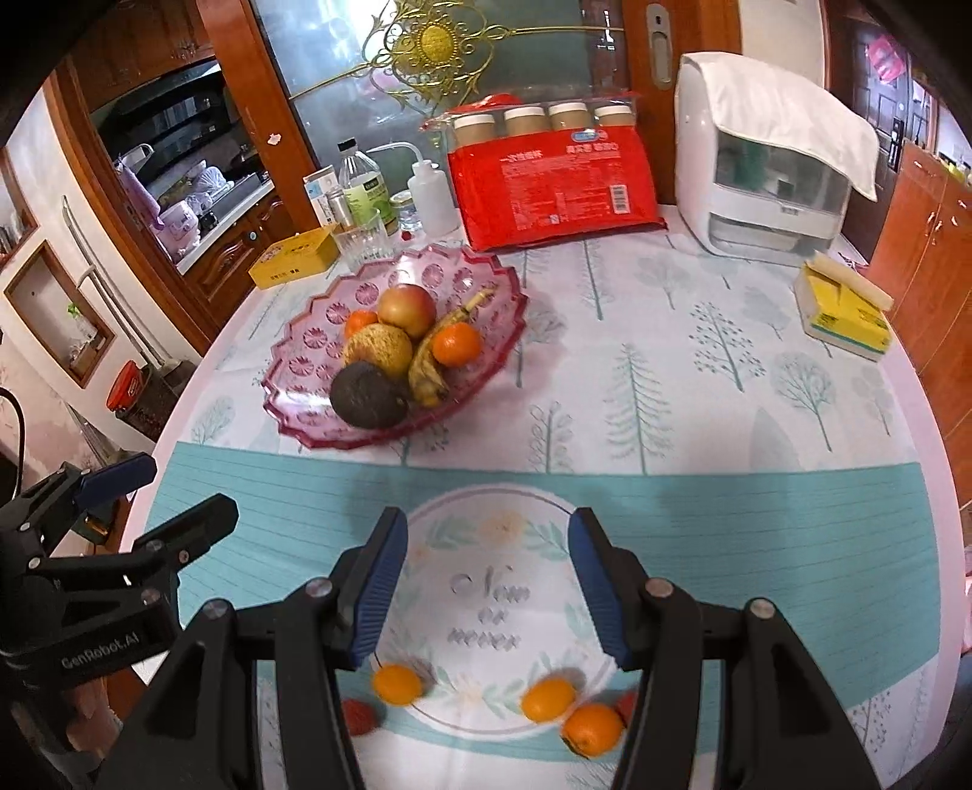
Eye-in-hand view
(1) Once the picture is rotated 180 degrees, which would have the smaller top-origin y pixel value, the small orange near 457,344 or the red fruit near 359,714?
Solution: the red fruit
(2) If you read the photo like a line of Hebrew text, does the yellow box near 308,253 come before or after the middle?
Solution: after
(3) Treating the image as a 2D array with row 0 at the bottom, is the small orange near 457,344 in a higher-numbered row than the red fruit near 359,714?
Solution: yes
